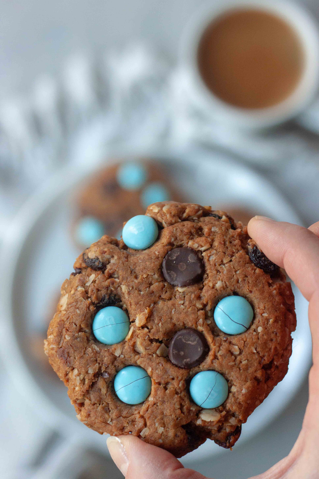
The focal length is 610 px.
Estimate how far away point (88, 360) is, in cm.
20.6
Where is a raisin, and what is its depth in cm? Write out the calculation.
Position in the image: (262, 260)
Edge pixels: (248, 247), (275, 272)
Size in the image = √((275 − 248)² + (272 − 247)²) = 37 px
Physical size ≈ 1.3 cm
Distance from the camera = focal length × physical size / size in the image = 610 × 1.3 / 37 = 21.4 cm
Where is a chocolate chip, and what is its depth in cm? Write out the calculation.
Position in the image: (182, 267)
Edge pixels: (162, 265), (204, 268)
Size in the image = √((204 − 162)² + (268 − 265)²) = 42 px
Physical size ≈ 1.4 cm
Distance from the camera = focal length × physical size / size in the image = 610 × 1.4 / 42 = 20.3 cm
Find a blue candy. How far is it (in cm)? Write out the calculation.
Position in the image: (233, 314)
Edge pixels: (214, 319), (253, 311)
Size in the image = √((253 − 214)² + (319 − 311)²) = 40 px
Physical size ≈ 1.3 cm
Distance from the camera = focal length × physical size / size in the image = 610 × 1.3 / 40 = 19.8 cm
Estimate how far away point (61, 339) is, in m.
0.209
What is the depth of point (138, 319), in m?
0.207
